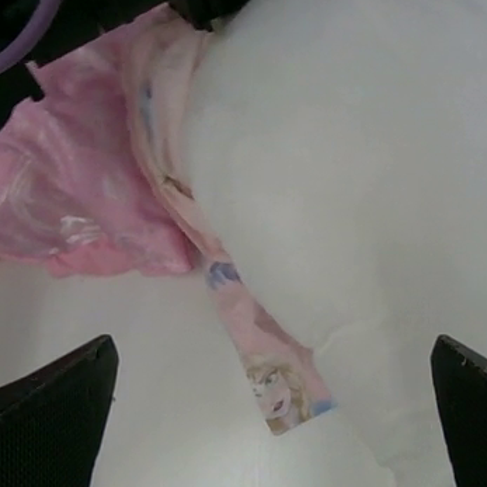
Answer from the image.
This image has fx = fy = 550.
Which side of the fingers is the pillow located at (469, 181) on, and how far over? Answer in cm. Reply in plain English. I need to move sideways to line up with the pillow located at (469, 181), and the move is 9.2 centimetres to the right.
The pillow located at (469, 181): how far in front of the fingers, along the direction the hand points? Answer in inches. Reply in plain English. In the gripper's forward direction, the gap from the tips to the pillow located at (469, 181) measures 4.8 inches.
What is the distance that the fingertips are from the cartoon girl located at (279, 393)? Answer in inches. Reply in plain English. Measured from the fingertips, the cartoon girl located at (279, 393) is 14.1 inches away.
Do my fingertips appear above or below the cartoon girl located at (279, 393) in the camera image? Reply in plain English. In the camera image, the fingertips are above the cartoon girl located at (279, 393).
